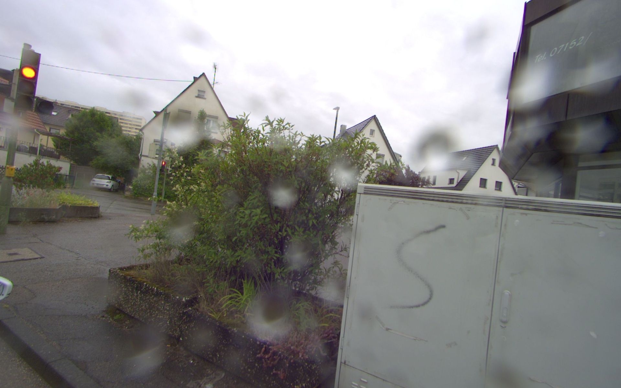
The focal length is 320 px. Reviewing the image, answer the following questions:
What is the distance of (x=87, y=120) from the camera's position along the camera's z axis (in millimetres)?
36945

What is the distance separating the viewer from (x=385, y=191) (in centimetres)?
219

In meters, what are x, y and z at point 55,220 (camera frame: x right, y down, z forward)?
(-6.20, 0.42, 7.72)

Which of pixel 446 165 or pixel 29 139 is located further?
pixel 446 165

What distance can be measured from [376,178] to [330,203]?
0.77 meters

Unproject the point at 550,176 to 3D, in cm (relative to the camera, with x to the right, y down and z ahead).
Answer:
(757, -80, 1014)

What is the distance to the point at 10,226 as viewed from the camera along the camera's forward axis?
6.81 metres

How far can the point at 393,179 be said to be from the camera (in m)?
2.53

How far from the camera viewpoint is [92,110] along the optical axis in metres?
38.1

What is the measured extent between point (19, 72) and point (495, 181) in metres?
41.6

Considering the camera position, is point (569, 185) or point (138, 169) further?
point (138, 169)

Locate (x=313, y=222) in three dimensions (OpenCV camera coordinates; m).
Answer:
(0.02, 0.20, 3.37)

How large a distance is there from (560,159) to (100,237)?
11843 mm

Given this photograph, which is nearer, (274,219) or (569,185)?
(274,219)

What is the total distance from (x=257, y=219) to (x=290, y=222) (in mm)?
355

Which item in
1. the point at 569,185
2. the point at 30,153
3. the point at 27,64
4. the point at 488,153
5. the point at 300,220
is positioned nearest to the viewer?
the point at 300,220

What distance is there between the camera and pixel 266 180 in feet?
8.64

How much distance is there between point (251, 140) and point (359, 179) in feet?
3.16

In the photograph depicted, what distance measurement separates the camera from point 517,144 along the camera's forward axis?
29.8 ft

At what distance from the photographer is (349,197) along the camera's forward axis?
287 centimetres

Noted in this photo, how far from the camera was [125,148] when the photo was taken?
99.7 feet

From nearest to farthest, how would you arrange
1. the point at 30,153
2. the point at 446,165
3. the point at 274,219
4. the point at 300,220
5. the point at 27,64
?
1. the point at 274,219
2. the point at 300,220
3. the point at 27,64
4. the point at 30,153
5. the point at 446,165

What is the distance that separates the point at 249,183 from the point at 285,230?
49cm
